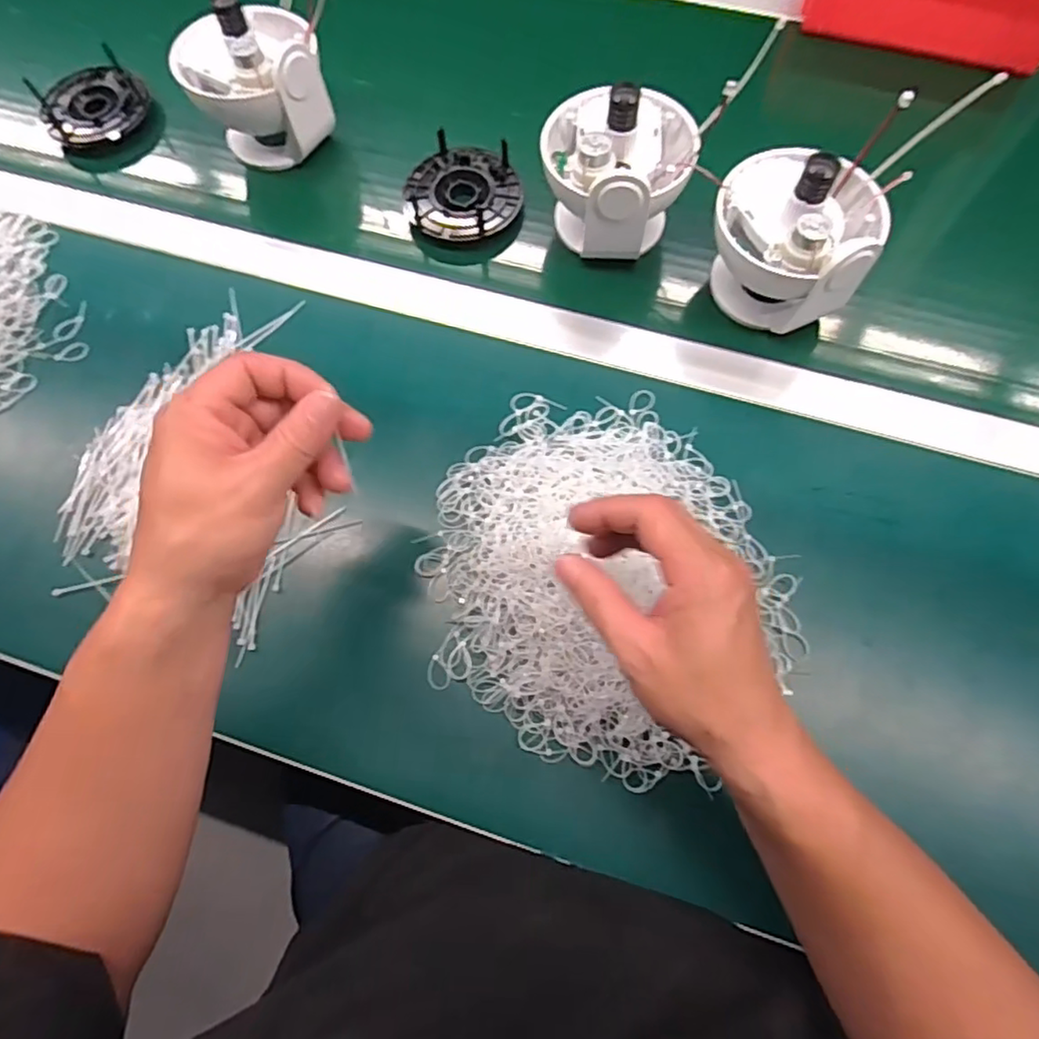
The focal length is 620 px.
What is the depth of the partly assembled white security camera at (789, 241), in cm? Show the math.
Endpoints: (785, 147), (785, 334)
Actual size ~ 13.9 cm
Size in pixels = 334 - 147 = 187 px
Distance from the camera = focal length * actual size / size in pixels = 620 * 13.9 / 187 = 46.1 cm
